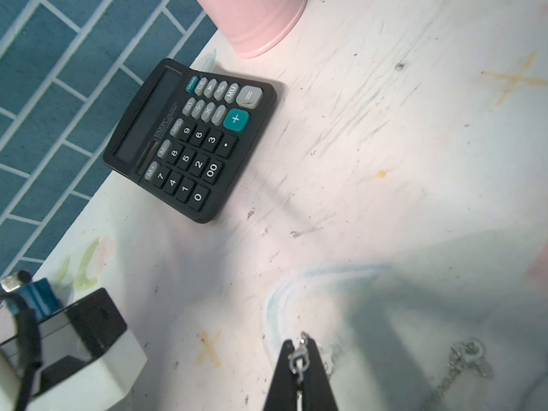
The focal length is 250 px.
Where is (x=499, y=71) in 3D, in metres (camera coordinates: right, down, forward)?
(0.117, -0.065, 0.119)

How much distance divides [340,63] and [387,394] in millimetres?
192

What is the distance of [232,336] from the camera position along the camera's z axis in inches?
5.88

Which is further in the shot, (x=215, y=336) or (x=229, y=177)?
(x=229, y=177)

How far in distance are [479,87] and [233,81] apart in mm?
176

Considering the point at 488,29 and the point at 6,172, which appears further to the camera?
the point at 6,172

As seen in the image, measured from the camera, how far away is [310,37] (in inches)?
8.39

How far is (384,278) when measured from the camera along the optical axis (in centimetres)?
11.5

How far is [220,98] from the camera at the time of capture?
0.708 feet

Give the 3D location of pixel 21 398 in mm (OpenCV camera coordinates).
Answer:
(-93, 66, 98)

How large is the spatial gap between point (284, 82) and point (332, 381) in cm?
20.1

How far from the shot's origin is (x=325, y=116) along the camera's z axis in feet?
0.565

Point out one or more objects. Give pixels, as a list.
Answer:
- necklace [299, 355]

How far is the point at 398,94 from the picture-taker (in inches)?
5.78

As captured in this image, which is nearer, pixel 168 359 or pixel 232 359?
pixel 232 359

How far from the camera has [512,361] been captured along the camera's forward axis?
82mm

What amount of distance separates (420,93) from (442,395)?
5.53 inches

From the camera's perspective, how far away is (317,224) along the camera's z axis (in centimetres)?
14.5
